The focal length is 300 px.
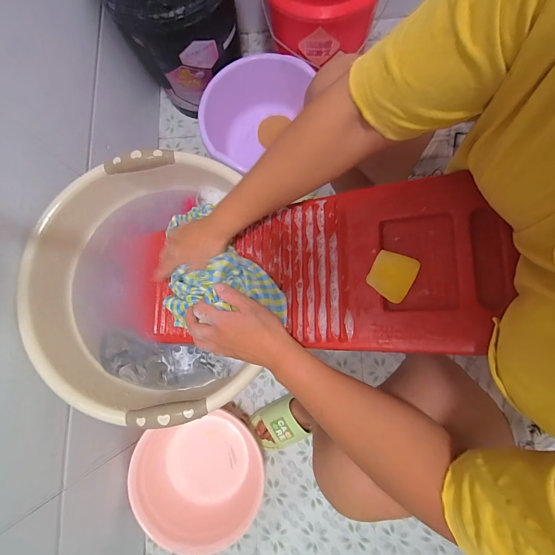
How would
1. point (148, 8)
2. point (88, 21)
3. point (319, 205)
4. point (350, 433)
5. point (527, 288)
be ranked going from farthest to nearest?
point (88, 21) → point (148, 8) → point (319, 205) → point (350, 433) → point (527, 288)

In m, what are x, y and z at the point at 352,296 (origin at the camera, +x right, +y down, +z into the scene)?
(0.090, 0.023, 0.354)

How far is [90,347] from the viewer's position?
19.98 inches

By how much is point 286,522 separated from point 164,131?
4.073 feet

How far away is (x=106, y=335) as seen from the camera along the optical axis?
50.7 centimetres

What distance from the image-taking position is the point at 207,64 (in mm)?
787

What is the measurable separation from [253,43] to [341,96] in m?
1.029

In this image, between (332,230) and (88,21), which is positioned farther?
(88,21)

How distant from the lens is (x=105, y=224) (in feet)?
1.754

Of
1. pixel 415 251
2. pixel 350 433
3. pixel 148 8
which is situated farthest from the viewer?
pixel 148 8

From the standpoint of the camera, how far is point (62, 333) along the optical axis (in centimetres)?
49.5

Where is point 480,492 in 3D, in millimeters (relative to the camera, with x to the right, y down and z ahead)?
(160, 170, 233)

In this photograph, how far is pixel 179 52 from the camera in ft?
2.434

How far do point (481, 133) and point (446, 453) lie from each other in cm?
28.9

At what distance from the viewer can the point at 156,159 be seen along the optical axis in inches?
19.07

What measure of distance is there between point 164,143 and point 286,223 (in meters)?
0.820

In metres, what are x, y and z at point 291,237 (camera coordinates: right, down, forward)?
(0.020, -0.054, 0.401)

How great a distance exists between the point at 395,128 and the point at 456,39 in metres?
0.080

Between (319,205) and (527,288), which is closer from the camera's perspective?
(527,288)

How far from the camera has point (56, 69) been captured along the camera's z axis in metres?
0.787

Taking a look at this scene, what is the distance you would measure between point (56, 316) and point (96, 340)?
77mm

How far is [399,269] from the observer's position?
13.29 inches

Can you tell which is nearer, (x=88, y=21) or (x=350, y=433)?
(x=350, y=433)
